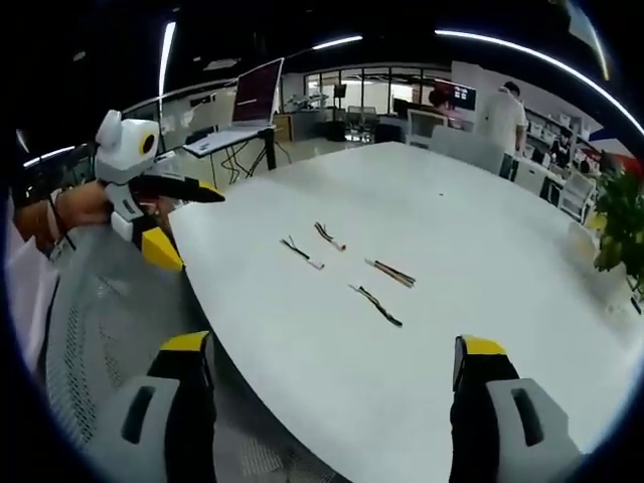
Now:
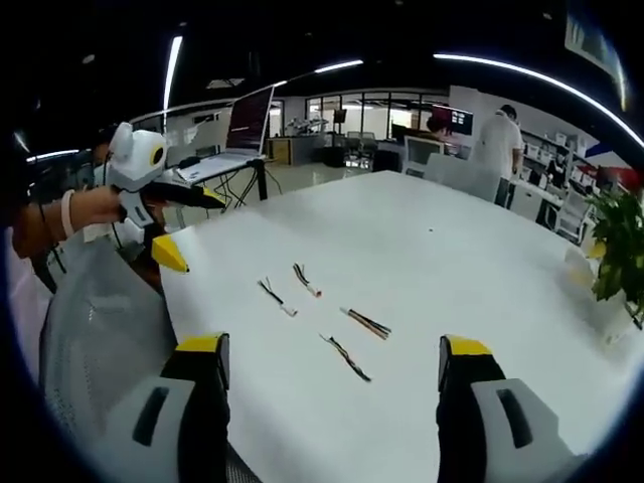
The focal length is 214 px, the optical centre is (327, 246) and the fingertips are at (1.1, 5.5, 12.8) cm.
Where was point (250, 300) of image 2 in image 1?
[274, 257]
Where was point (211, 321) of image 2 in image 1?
[235, 281]
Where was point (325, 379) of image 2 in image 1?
[358, 326]
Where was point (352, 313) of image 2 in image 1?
[378, 264]
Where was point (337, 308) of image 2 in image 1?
[362, 260]
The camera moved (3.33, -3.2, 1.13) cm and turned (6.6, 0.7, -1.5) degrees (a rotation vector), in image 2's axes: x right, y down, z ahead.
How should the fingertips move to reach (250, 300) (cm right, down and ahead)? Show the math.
In image 1: (274, 257)
Lens distortion: too large to triangulate
Depth ~ 31.3 cm
Right of the camera ~ -12.2 cm
Down from the camera ~ 8.5 cm
Offset = (right, down, depth) - fingertips = (-12.2, 8.5, 31.3) - (1.1, 5.5, 12.8) = (-13.3, 3.0, 18.5) cm
Between the fingers? no
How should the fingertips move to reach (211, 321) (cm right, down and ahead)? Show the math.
In image 1: (235, 281)
Lens distortion: too large to triangulate
Depth ~ 26.8 cm
Right of the camera ~ -17.1 cm
Down from the camera ~ 11.1 cm
Offset = (right, down, depth) - fingertips = (-17.1, 11.1, 26.8) - (1.1, 5.5, 12.8) = (-18.2, 5.6, 14.0) cm
Between the fingers? no
